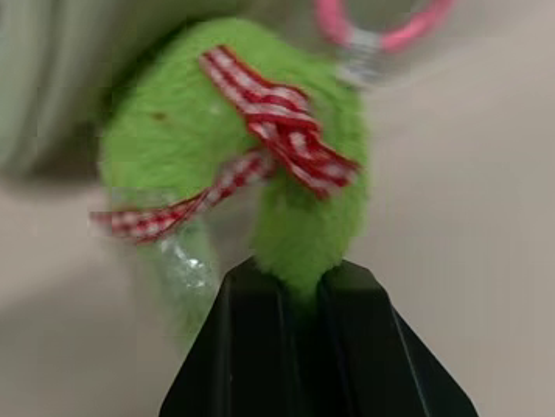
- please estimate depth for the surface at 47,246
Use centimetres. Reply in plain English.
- The surface at 47,246 is at a depth of 13.6 cm.
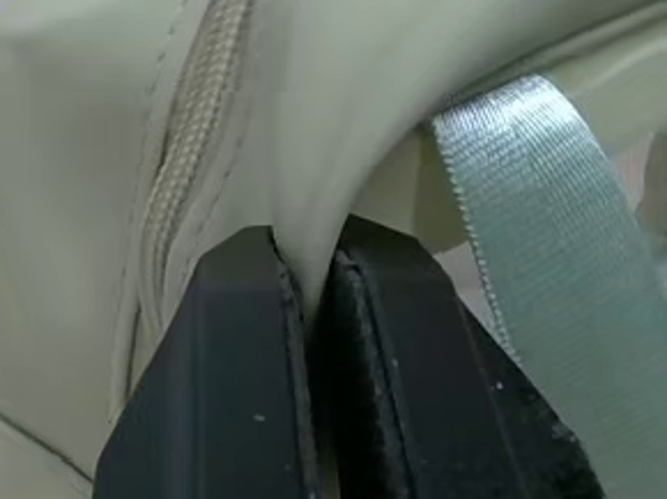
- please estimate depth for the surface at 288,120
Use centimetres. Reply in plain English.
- The surface at 288,120 is at a depth of 10.1 cm.
